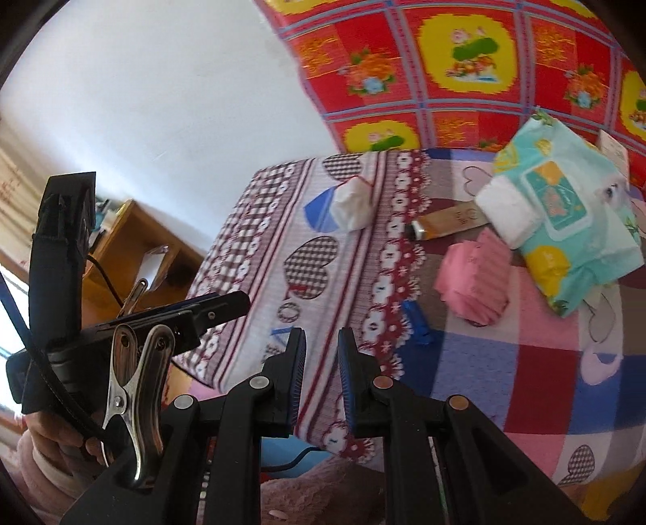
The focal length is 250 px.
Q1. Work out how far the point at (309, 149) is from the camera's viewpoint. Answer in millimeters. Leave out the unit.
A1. 400

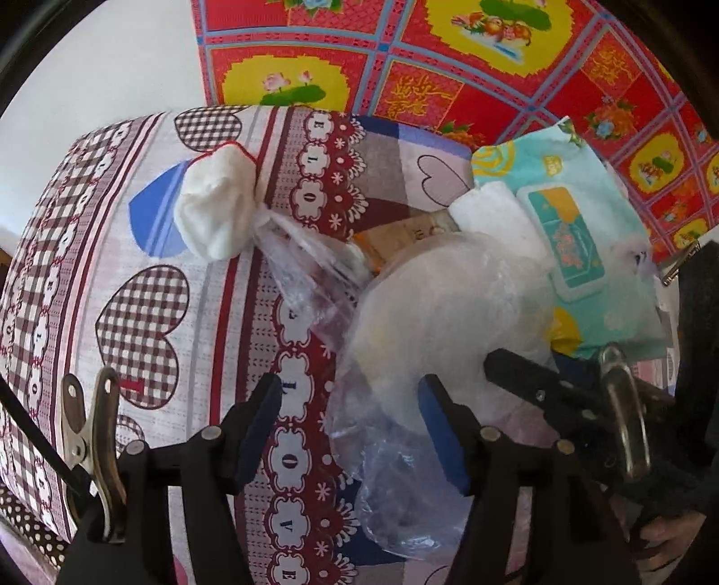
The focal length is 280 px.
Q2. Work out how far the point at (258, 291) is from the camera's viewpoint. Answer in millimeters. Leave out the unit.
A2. 147

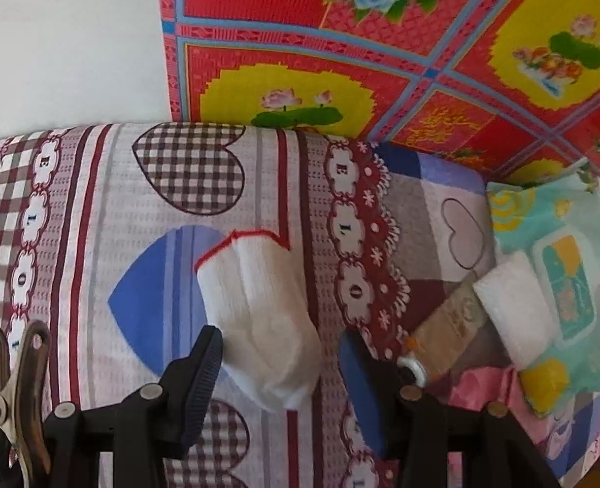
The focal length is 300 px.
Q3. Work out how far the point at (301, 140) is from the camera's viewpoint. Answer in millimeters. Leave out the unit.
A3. 190

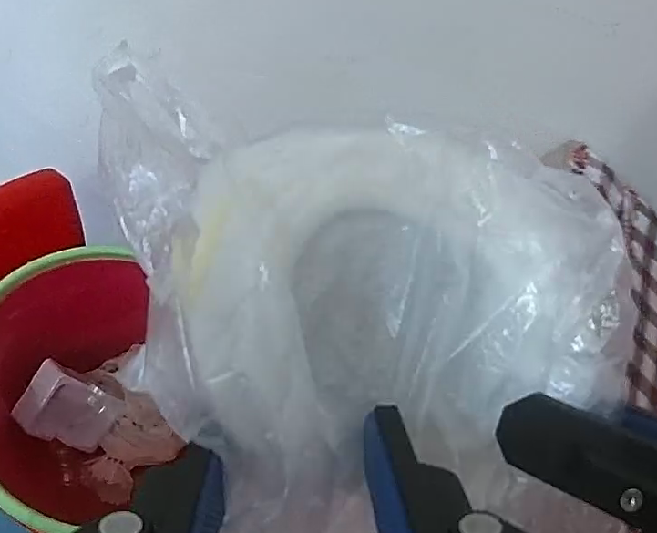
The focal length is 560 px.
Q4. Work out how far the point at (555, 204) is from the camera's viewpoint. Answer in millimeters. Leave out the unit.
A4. 148

